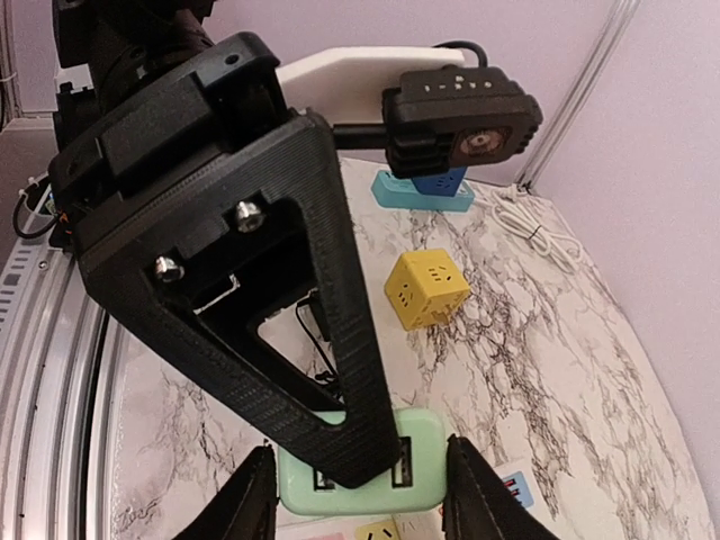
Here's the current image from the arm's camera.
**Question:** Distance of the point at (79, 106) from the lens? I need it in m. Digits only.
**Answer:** 0.28

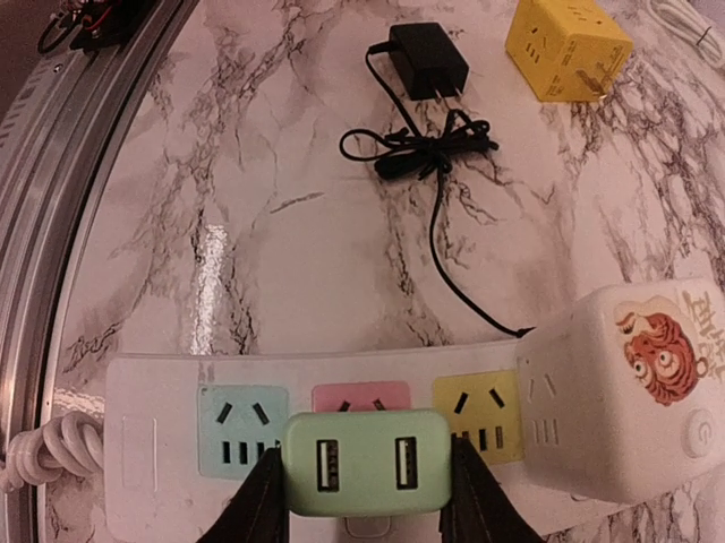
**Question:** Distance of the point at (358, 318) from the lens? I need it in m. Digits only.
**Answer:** 0.16

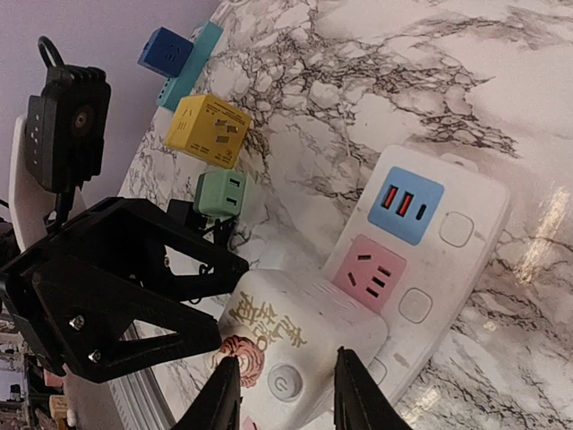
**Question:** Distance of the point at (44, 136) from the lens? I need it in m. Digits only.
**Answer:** 0.10

